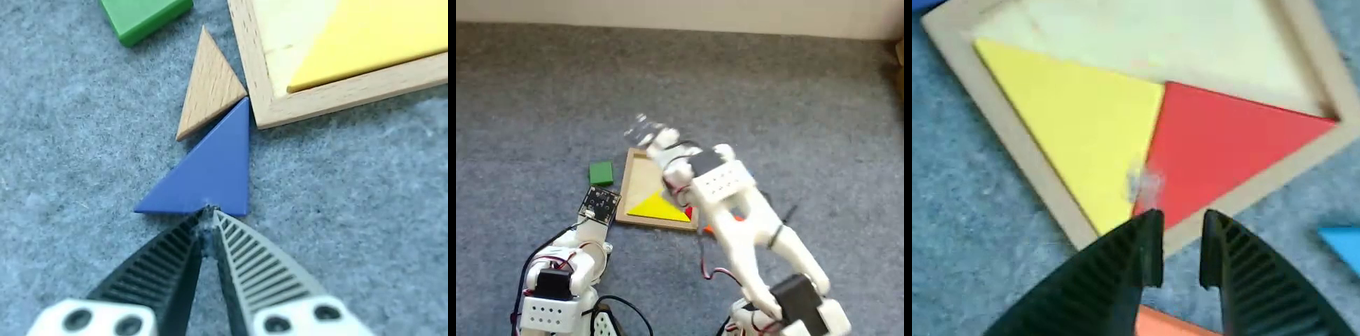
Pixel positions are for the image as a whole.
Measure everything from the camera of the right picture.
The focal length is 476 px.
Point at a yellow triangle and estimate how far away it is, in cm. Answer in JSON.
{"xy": [1081, 120], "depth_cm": 17.1}
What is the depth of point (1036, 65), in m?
0.166
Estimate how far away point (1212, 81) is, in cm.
18.0
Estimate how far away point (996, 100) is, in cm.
16.6
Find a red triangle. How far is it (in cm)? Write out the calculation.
Pixel: (1231, 140)
Opposite edges: (1197, 88), (1251, 176)
Apparent size = √((1251 − 1197)² + (176 − 88)²) = 103 px
Real size ≈ 3.9 cm
Depth = focal length × real size / apparent size = 476 × 3.9 / 103 = 18.0 cm
